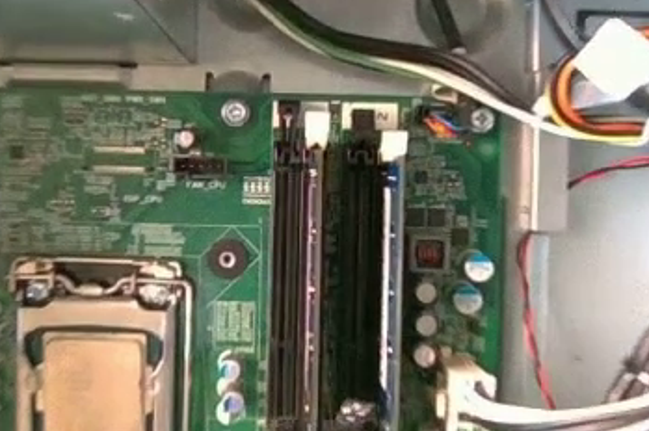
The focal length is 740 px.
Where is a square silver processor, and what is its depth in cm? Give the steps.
Pixel: (93, 392)
Edges: (38, 391), (147, 391)
Size in pixels = 147 - 38 = 109 px
Physical size ≈ 3.2 cm
Distance from the camera = focal length * physical size / size in pixels = 740 * 3.2 / 109 = 21.7 cm
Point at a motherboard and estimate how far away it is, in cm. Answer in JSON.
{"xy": [10, 311], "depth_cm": 21.7}
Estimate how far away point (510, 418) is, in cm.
18.2
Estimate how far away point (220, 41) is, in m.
0.230
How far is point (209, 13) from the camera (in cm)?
23.0
